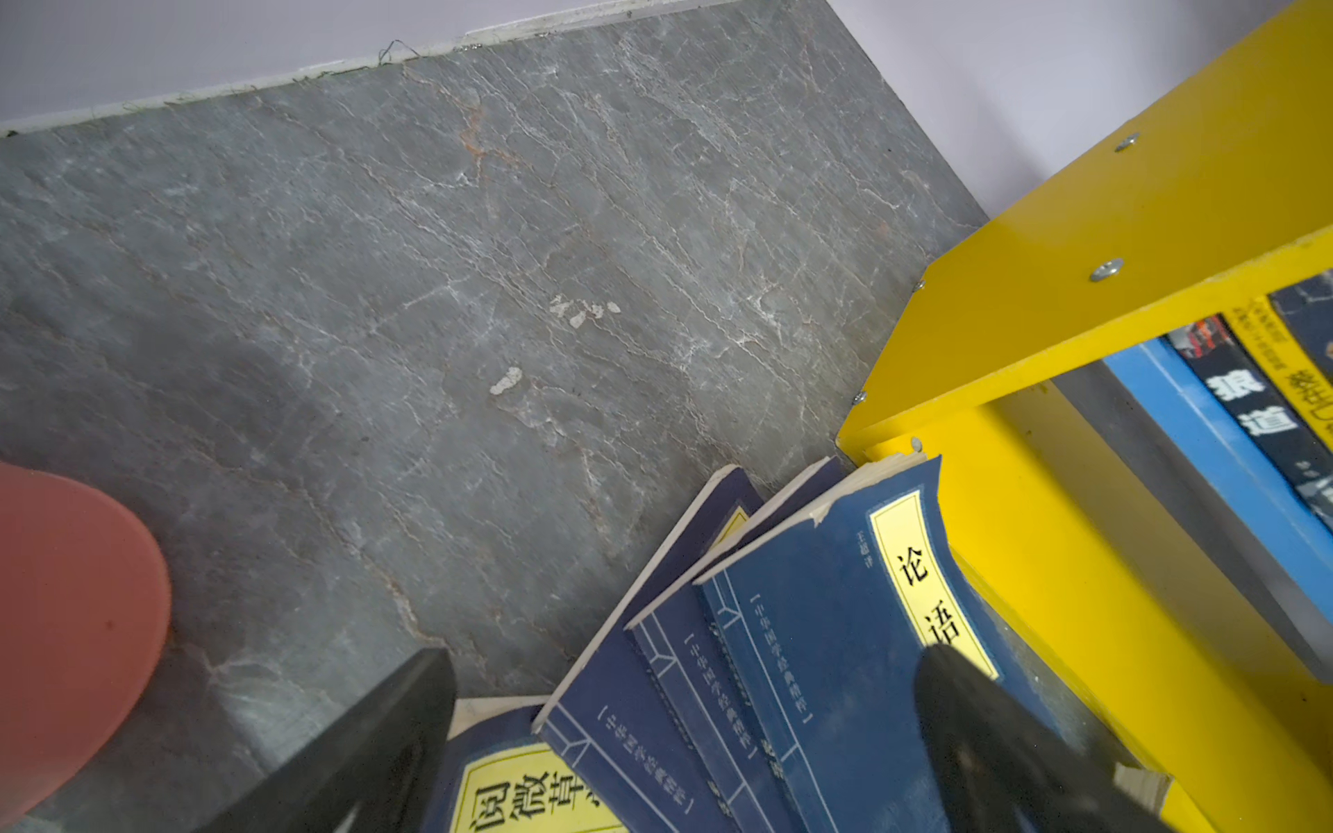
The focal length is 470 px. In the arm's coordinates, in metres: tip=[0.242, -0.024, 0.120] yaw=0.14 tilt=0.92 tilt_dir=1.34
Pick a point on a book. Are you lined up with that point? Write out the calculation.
Book: at (604, 721)
Going straight down, the gripper lands at: (549, 643)
Error right in the picture ≈ 0.016 m
Error up in the picture ≈ -0.022 m
Picture right, in the arm's axes = (cos(yaw), sin(yaw)) = (cos(0.14), sin(0.14)) = (0.990, 0.140)
Picture up, in the arm's axes = (-sin(yaw), cos(yaw)) = (-0.140, 0.990)
Move = error right * picture right + error up * picture up = 0.016 * (0.990, 0.140) + (-0.022) * (-0.140, 0.990) = (0.019, -0.020) m
Target = tip + move = (0.242, -0.024) + (0.019, -0.020) = (0.261, -0.044) m
Distance to move = sqrt(0.019^2 + (-0.020)^2) = 0.028 m
Lined up (within 0.02 m)? 0.028 >= 0.02, so no
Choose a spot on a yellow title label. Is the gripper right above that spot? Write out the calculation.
Yellow title label: at (927, 597)
Going straight down, the gripper lands at: (549, 643)
Error right in the picture ≈ 0.165 m
Error up in the picture ≈ 0.016 m
Picture right, in the arm's axes = (cos(yaw), sin(yaw)) = (cos(0.14), sin(0.14)) = (0.990, 0.140)
Picture up, in the arm's axes = (-sin(yaw), cos(yaw)) = (-0.140, 0.990)
Move = error right * picture right + error up * picture up = 0.165 * (0.990, 0.140) + 0.016 * (-0.140, 0.990) = (0.161, 0.039) m
Target = tip + move = (0.242, -0.024) + (0.161, 0.039) = (0.403, 0.015) m
Distance to move = sqrt(0.161^2 + 0.039^2) = 0.166 m
Lined up (within 0.02 m)? 0.166 >= 0.02, so no
